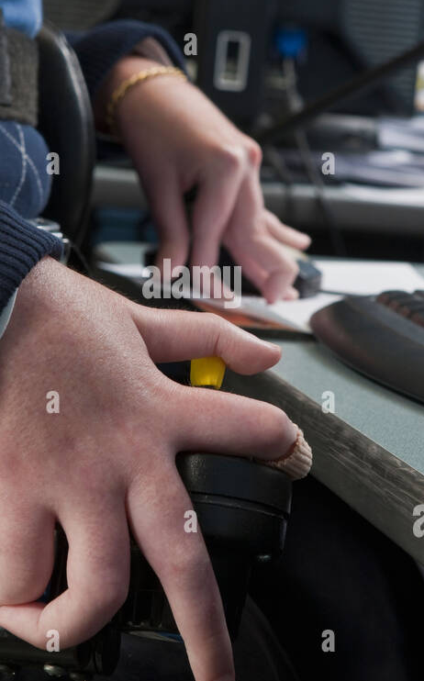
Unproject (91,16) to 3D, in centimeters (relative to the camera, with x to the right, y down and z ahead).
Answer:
(-17, -46, 159)

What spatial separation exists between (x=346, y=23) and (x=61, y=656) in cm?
132

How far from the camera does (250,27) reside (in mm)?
1571

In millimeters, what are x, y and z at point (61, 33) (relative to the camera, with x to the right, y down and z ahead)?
(-120, -245, 898)

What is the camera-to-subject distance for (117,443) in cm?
45

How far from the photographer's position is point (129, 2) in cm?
160

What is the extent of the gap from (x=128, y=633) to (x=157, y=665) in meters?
0.07

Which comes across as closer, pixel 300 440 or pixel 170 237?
pixel 300 440

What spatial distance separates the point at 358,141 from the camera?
176 cm

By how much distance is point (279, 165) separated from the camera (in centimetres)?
153

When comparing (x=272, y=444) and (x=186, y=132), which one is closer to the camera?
(x=272, y=444)

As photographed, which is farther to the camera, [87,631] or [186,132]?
[186,132]

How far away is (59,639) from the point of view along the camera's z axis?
1.48 ft

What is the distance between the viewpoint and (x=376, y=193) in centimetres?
151

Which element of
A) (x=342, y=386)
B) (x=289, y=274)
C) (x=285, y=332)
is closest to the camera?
(x=342, y=386)

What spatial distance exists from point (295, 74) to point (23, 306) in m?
1.29

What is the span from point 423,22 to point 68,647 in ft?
4.67

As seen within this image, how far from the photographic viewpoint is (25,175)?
753mm

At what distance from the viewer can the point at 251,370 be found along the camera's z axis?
0.50 metres

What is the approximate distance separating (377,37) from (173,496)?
1339 millimetres

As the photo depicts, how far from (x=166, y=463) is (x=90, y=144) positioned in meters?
0.48

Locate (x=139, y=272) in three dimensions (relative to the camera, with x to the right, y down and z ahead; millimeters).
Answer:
(-64, -61, 1007)

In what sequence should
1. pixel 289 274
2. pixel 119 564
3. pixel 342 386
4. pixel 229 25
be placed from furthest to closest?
pixel 229 25
pixel 289 274
pixel 342 386
pixel 119 564
